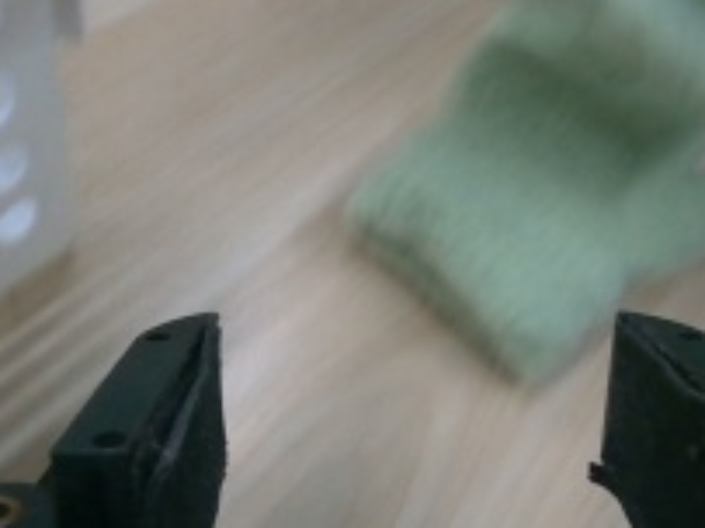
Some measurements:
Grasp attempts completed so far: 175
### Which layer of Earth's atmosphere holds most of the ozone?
The stratosphere

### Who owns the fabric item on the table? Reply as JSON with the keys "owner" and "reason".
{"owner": null, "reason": "The photo can't show who it belongs to."}

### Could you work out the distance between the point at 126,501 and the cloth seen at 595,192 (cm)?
Estimated: 15.7 cm.

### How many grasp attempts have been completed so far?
175 grasp attempts

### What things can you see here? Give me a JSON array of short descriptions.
["green fabric item", "pale wood-grain surface", "whitish object with a row of round holes or spots", "two black gripper fingers"]

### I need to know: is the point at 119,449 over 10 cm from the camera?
no

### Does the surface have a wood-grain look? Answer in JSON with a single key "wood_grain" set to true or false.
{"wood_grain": true}

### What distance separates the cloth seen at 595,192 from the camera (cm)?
It's about 19.3 cm away.

